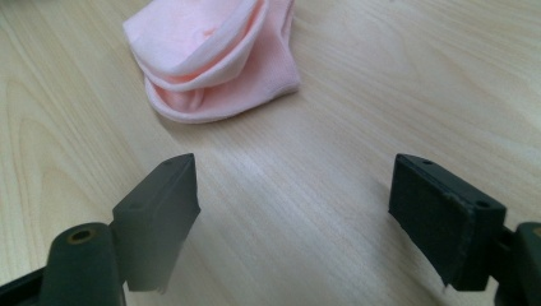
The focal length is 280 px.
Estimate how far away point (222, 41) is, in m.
0.112
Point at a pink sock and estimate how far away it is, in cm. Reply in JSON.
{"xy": [209, 43], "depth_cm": 11.2}
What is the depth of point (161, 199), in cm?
6.7
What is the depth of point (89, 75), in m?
0.164
